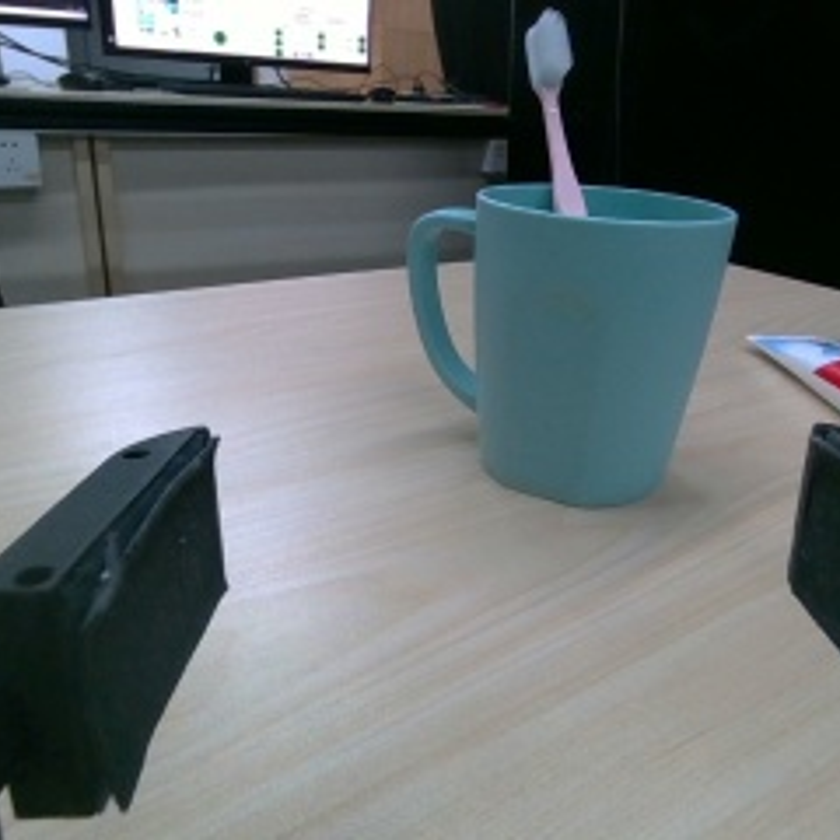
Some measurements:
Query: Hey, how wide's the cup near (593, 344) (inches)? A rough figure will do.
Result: around 4 inches
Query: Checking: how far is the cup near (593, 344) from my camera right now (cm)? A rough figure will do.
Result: around 24 centimetres
